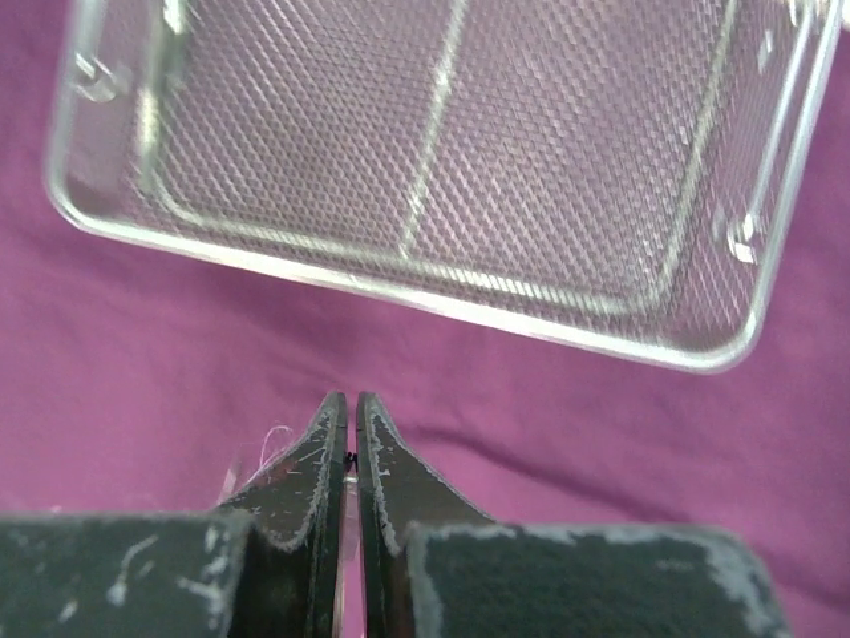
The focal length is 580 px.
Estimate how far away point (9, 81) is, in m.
0.345
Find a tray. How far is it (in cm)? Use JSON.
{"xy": [511, 165], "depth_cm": 33.4}
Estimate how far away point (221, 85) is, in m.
0.338
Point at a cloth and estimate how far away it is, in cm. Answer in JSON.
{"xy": [109, 362], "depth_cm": 35.0}
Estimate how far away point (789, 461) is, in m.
0.335
